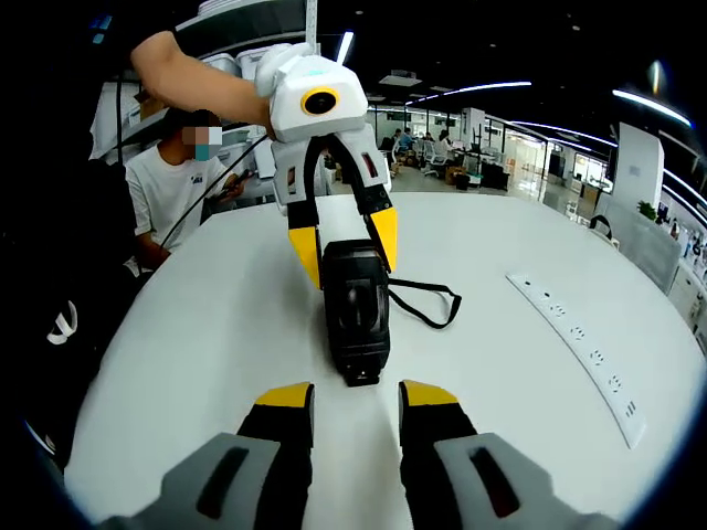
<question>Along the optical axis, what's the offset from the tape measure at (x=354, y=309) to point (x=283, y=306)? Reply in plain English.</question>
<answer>Taking the tape measure at (x=354, y=309) as the reference, point (x=283, y=306) is farther away by 9.5 centimetres.</answer>
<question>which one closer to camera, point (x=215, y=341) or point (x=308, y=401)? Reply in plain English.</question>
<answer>In this photo, of point (x=215, y=341) and point (x=308, y=401), the one closer to the camera is point (x=308, y=401).</answer>
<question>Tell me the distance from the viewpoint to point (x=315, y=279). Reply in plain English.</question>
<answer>In camera coordinates, point (x=315, y=279) has a depth of 17.4 centimetres.</answer>
